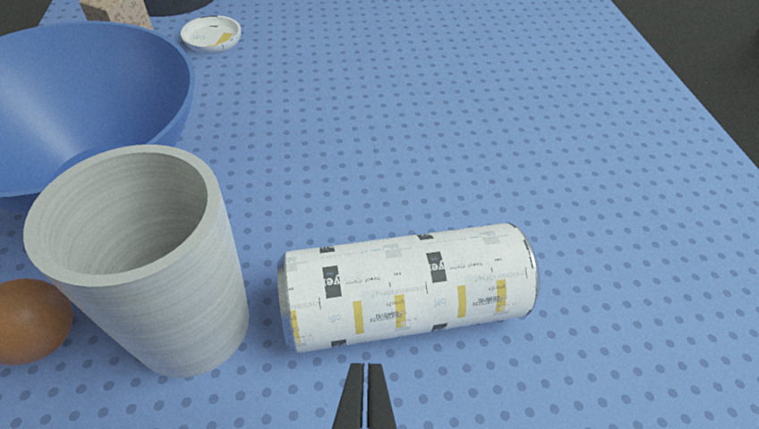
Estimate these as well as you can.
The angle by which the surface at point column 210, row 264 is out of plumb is 2 degrees.
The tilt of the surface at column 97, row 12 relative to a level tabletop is 89 degrees.
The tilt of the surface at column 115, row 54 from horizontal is 62 degrees.
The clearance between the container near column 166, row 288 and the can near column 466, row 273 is 18 millimetres.
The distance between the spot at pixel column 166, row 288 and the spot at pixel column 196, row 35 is 346 millimetres.
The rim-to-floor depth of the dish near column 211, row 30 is 8 millimetres.
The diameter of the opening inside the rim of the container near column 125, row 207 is 63 millimetres.
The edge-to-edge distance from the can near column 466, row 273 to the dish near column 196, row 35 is 256 millimetres.
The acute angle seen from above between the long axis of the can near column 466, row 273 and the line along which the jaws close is 11 degrees.
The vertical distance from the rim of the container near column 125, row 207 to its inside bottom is 101 millimetres.
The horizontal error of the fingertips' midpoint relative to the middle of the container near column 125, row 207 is 114 millimetres.
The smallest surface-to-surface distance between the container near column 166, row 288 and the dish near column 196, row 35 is 235 millimetres.
